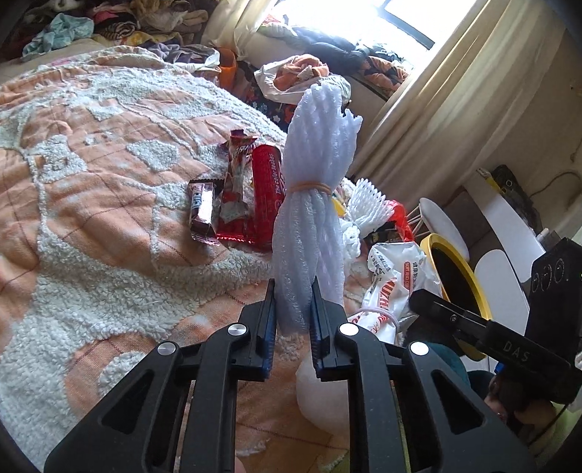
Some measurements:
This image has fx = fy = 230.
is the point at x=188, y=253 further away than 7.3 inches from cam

no

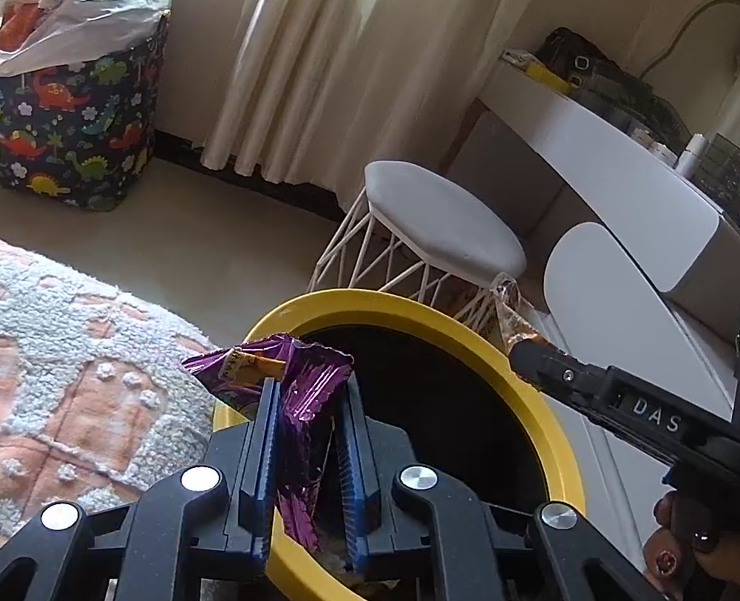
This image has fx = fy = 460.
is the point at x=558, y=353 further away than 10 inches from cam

no

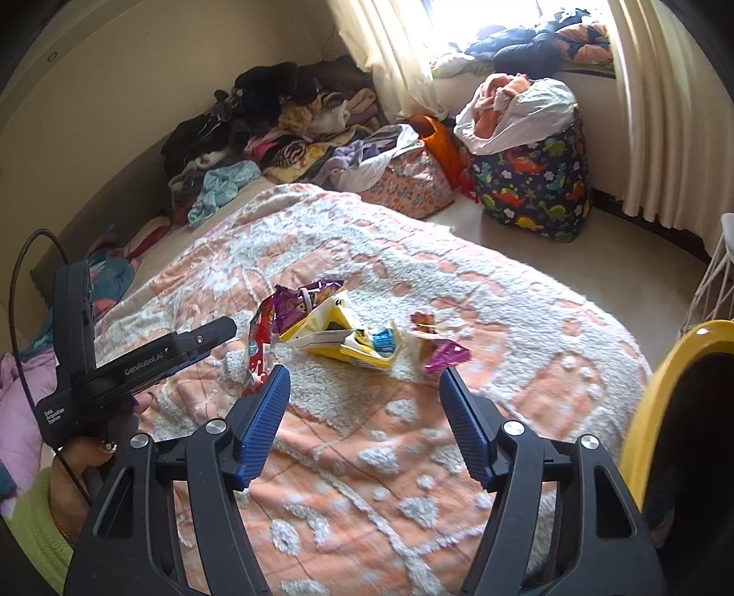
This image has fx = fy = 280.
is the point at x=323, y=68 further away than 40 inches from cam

yes

